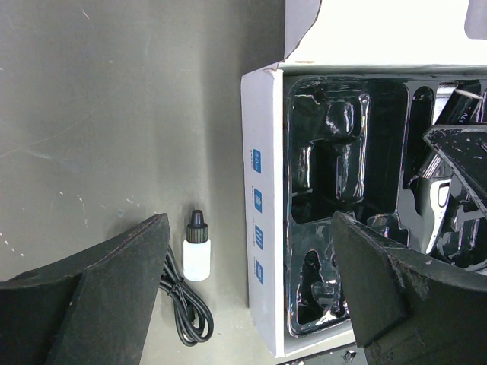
> If you guide a person facing the camera toward the white box at (333, 36) by clock directions, with 12 straight ahead, is it closer to 9 o'clock or 3 o'clock?
9 o'clock
> Should a person facing the camera turn left to look at the white box at (333, 36)?
Yes
